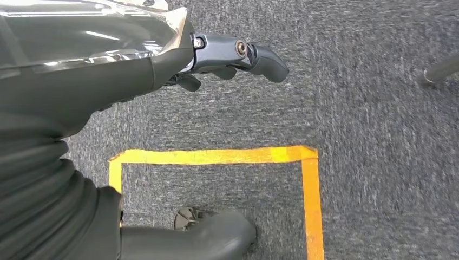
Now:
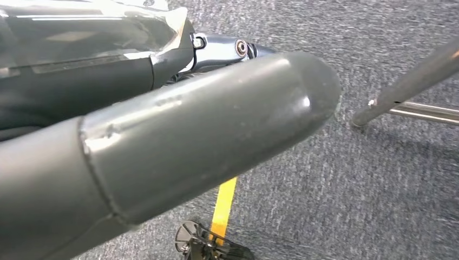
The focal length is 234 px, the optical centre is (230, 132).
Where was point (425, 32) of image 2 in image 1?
out of view
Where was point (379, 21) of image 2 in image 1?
out of view
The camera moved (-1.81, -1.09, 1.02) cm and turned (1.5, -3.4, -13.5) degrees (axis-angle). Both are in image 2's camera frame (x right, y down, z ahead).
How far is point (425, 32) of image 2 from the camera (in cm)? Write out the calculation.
In image 1: out of view, so can't triangulate
Depth by eye: about 47.1 cm
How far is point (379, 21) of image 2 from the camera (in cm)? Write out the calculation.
In image 1: out of view, so can't triangulate
Depth by eye: about 48.5 cm
